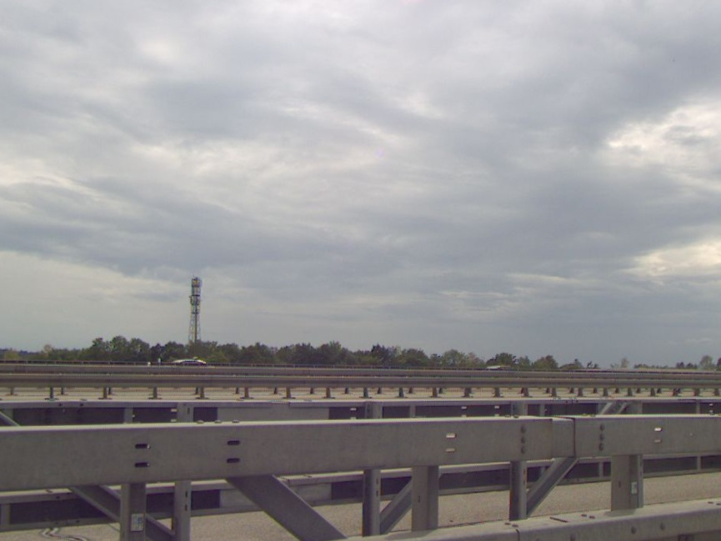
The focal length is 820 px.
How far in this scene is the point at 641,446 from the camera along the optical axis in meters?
4.03

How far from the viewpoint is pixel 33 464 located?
9354 mm

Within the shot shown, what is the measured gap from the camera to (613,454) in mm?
4162

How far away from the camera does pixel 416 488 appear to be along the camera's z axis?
5659 millimetres

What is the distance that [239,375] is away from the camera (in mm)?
22330

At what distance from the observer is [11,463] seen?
31.1 ft

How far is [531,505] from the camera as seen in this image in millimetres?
8095

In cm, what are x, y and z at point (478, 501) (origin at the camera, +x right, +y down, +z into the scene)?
(120, 226, 828)

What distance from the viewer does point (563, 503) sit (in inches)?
329

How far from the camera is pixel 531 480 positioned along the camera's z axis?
20.6 ft
